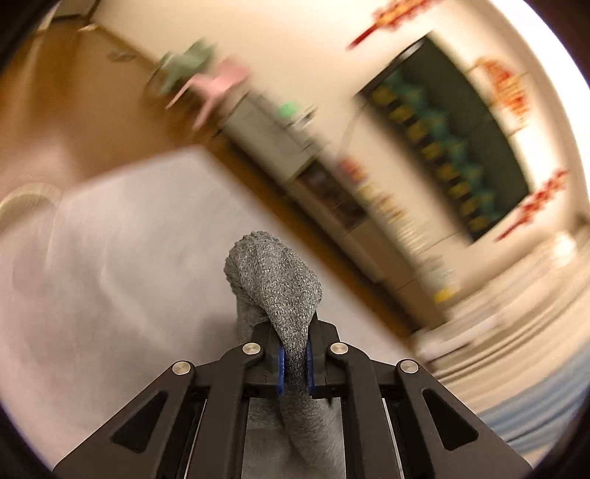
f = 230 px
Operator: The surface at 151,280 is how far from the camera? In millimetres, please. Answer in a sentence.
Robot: The surface at 151,280 has a depth from the camera of 259mm.
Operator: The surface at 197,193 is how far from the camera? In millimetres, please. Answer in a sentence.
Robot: The surface at 197,193 has a depth from the camera of 403mm.
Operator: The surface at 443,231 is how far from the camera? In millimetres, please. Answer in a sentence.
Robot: The surface at 443,231 has a depth from the camera of 1533mm.
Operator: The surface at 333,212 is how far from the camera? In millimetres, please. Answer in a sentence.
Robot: The surface at 333,212 has a depth from the camera of 1487mm.
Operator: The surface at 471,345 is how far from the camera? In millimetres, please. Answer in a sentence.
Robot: The surface at 471,345 has a depth from the camera of 1437mm.
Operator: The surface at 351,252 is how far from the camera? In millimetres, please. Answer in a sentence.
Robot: The surface at 351,252 has a depth from the camera of 1521mm.
